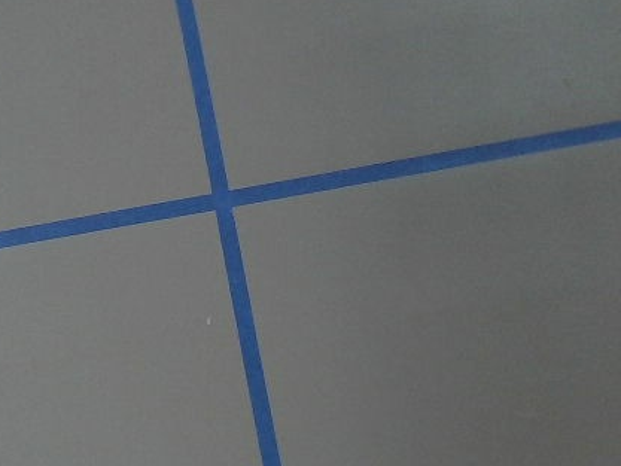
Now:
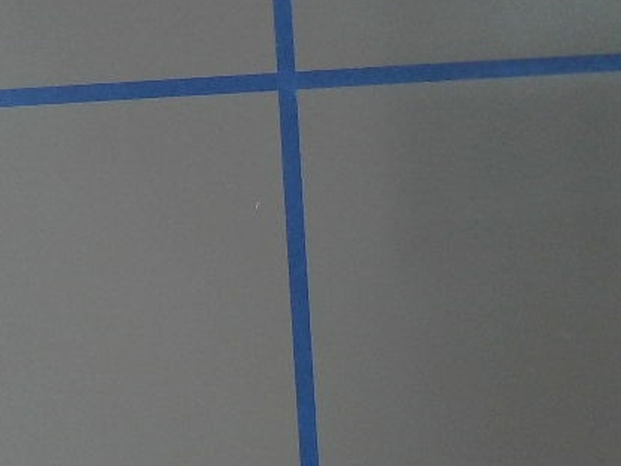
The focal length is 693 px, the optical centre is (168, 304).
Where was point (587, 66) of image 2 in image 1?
[505, 152]
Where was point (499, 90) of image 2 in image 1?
[425, 184]
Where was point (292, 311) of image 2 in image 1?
[255, 419]
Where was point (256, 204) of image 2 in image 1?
[208, 319]
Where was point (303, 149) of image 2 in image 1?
[245, 262]
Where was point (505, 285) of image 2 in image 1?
[458, 370]
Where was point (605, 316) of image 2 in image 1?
[561, 389]
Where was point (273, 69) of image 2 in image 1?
[207, 191]
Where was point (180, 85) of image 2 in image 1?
[123, 216]
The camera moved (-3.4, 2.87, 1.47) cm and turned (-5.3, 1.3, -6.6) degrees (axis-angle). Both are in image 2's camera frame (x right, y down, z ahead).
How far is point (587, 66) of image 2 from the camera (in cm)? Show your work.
Match in image 1: (505, 152)
Lens distortion: small
Corrected for the turn = (505, 152) rotated by (5.3, -1.3, 6.6) degrees = (512, 125)
Shift in x = 512 - 587 = -75 px
Pixels from centre = 512 - 168 = 344 px
Depth = (focal length * move right - pixels from centre * move ahead) / shift = (693 * (-3.4) - 344 * 1.47) / (-75) = (-2356.2 - 505.68) / (-75) = -2861.88 / (-75) = 38.2 cm
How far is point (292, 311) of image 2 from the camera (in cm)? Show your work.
Match in image 1: (255, 419)
Lens distortion: small
Corrected for the turn = (255, 419) rotated by (5.3, -1.3, 6.6) degrees = (228, 362)
Shift in x = 228 - 292 = -64 px
Pixels from centre = 228 - 168 = 60 px
Depth = (focal length * move right - pixels from centre * move ahead) / shift = (693 * (-3.4) - 60 * 1.47) / (-64) = (-2356.2 - 88.2) / (-64) = -2444.4 / (-64) = 38.2 cm
